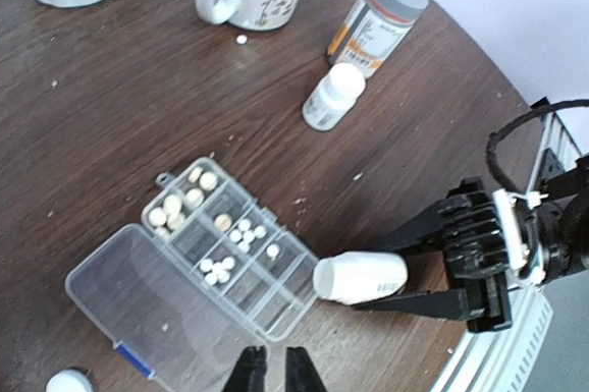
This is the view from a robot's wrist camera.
As the image shows it, is the stray pill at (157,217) left or right of the small white bottle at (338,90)?
Answer: Left.
Does the small white bottle have a width smaller than 5 cm? (Y/N)
Answer: Y.
With the stray pill as the fixed target, is the small white bottle moved down or up in the image?
Answer: Down.
